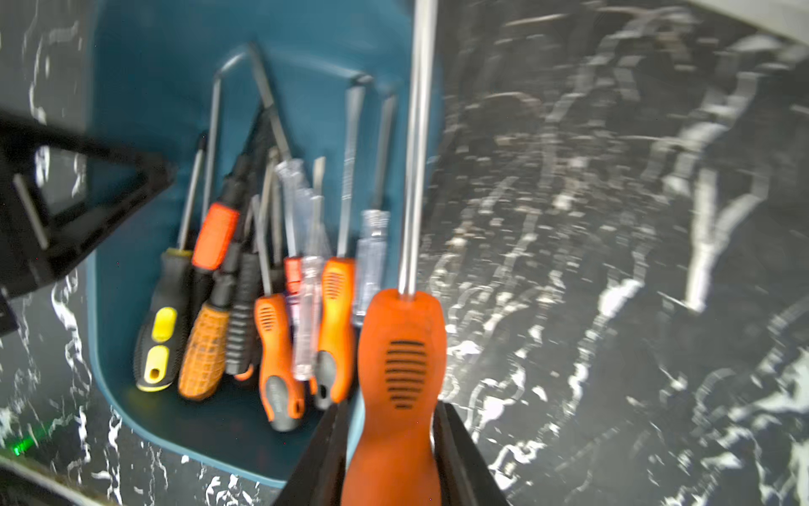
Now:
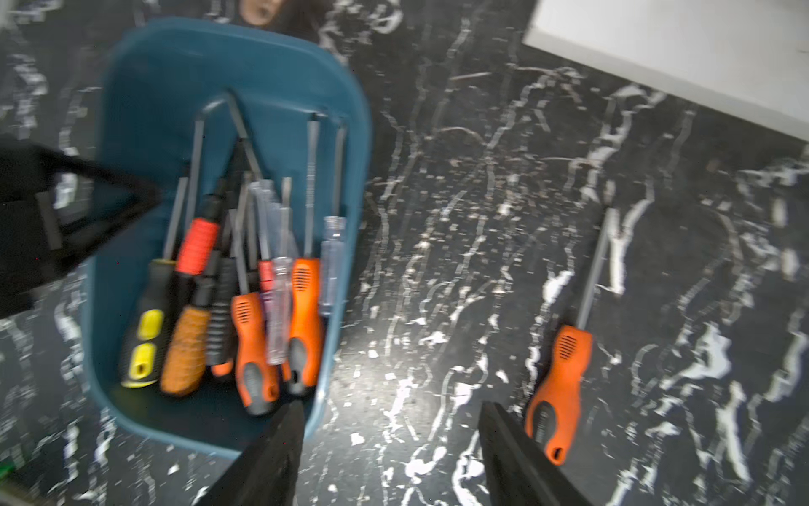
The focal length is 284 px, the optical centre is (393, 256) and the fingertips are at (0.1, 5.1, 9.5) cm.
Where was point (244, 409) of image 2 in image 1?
[268, 423]
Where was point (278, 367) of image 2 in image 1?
[305, 382]
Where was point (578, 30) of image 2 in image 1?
out of view
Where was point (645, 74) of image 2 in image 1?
[786, 18]
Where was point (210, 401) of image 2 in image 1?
[229, 406]
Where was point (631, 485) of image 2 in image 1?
out of view
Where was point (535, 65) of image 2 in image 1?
[626, 4]
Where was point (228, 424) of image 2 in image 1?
[249, 437]
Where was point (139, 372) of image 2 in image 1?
[154, 377]
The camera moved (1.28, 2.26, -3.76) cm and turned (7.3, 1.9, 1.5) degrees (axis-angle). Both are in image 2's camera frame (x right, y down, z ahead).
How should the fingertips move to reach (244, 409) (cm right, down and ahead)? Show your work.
Same point in image 1: (268, 423)
Lens distortion: small
With the camera's turn undone = (268, 423) rotated by (-7.3, -1.9, -1.5) degrees = (250, 483)
Parallax in y = 483 - 409 = 74 px
Pixels from centre = 483 - 256 = 227 px
Depth = (focal length * move down - pixels from centre * move ahead) / parallax = (284 * 2.26 - 227 * (-3.76)) / 74 = (641.84 - (-853.52)) / 74 = 1495.36 / 74 = 20.2 cm
Right of the camera: about -10.6 cm
Down from the camera: about 10.1 cm
From the fingertips = (right, down, depth) - fingertips = (-10.6, 10.1, 20.2) - (0.1, 5.1, 9.5) = (-10.7, 5.0, 10.7) cm
Between the fingers? no
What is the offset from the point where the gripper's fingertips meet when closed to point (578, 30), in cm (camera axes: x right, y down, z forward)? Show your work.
Same point in image 1: out of view, so can't triangulate
Depth: about 19.5 cm
Right of the camera: about 12.8 cm
Down from the camera: about -14.5 cm
From the fingertips = (right, down, depth) - fingertips = (12.8, -14.5, 19.5) - (0.1, 5.1, 9.5) = (12.7, -19.6, 10.0) cm
Between the fingers? no
